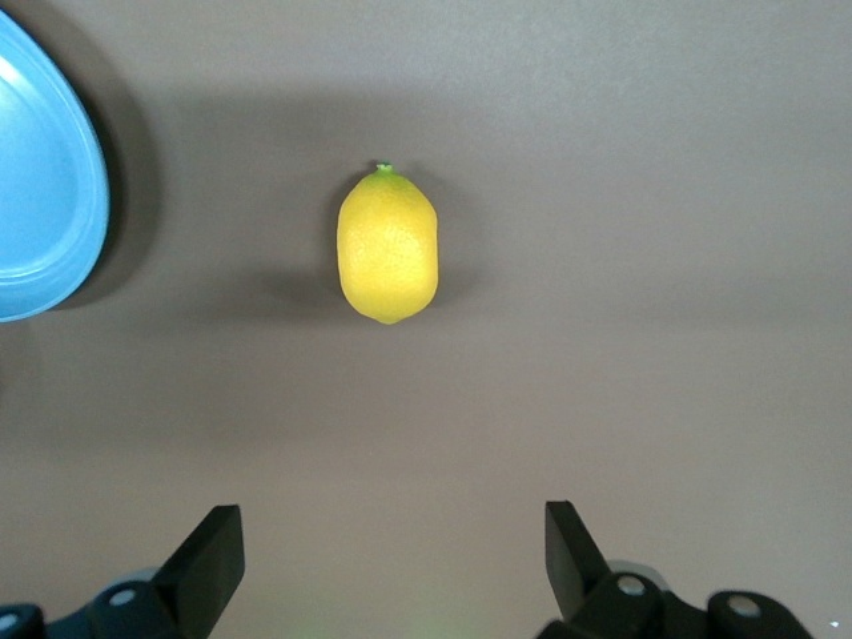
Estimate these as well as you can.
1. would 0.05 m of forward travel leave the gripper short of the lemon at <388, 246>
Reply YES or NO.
YES
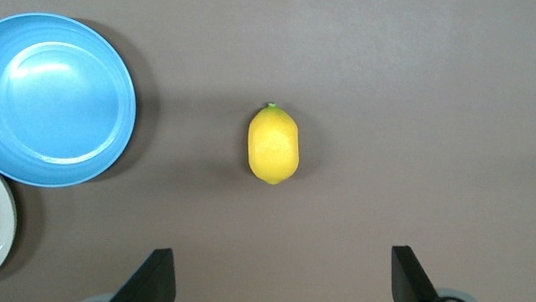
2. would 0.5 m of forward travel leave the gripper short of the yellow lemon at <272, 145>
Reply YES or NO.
NO
